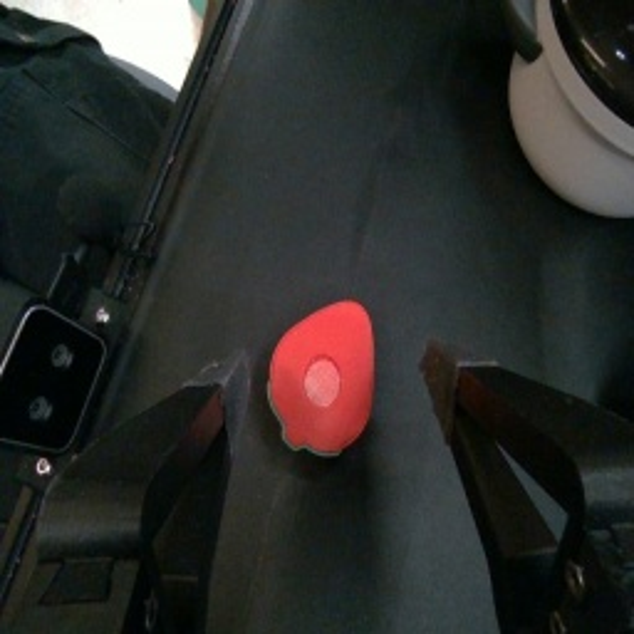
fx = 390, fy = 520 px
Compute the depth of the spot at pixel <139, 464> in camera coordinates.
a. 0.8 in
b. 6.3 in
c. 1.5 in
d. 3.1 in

d

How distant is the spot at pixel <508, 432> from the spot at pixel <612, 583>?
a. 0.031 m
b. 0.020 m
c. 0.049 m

a

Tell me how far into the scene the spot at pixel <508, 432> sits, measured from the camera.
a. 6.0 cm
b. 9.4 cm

b

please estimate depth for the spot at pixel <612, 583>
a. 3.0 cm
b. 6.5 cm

b

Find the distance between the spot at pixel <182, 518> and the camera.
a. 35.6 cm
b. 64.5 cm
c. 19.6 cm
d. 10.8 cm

d

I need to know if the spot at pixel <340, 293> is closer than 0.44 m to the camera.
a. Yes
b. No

a

